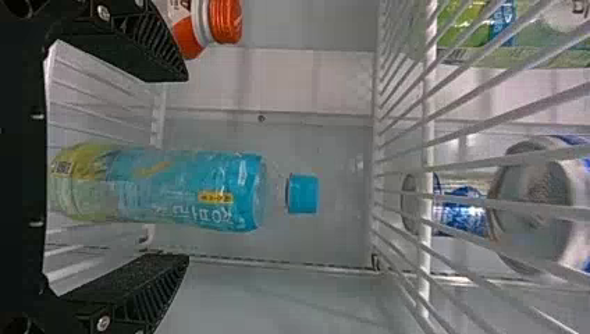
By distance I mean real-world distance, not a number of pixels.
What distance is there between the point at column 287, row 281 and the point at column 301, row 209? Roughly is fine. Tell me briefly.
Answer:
Looks like 11 centimetres.
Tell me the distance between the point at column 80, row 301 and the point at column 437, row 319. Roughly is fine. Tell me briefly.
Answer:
They're about 17 centimetres apart.
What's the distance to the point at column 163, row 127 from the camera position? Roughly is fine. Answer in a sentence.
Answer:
The camera is 40 centimetres from the point at column 163, row 127.
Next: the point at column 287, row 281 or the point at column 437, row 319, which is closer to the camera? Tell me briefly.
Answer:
The point at column 437, row 319 sits closer.
